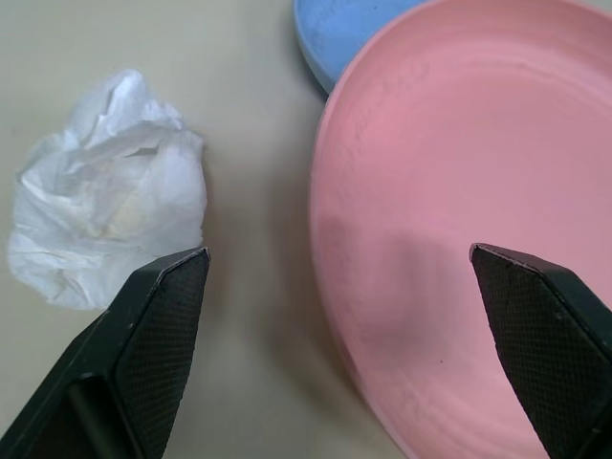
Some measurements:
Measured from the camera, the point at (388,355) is 125 millimeters away.
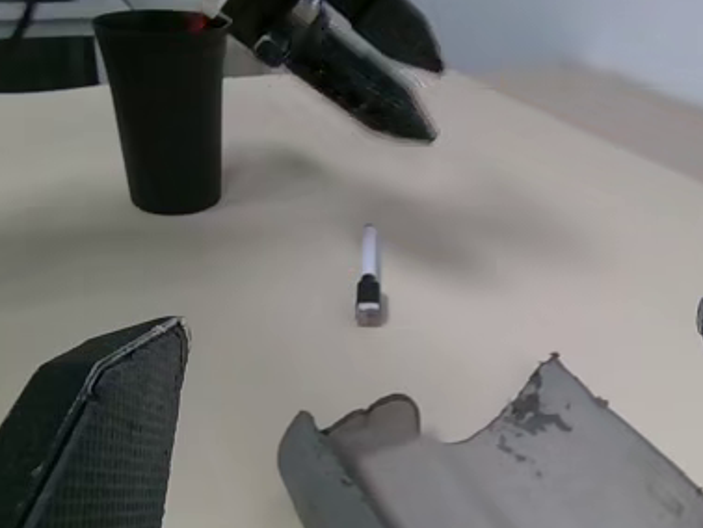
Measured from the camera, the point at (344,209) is 499 millimeters away.
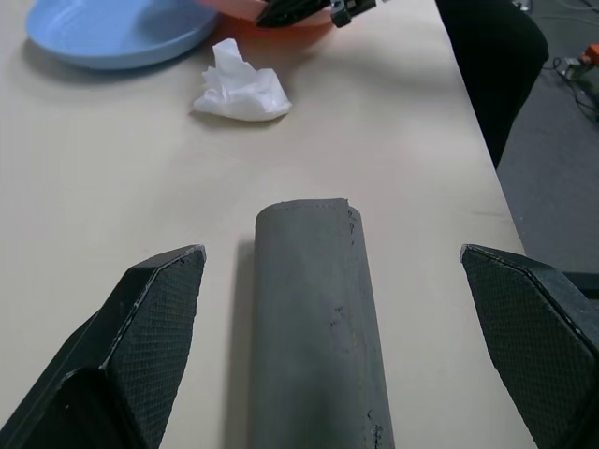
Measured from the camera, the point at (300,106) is 308 millimeters away.
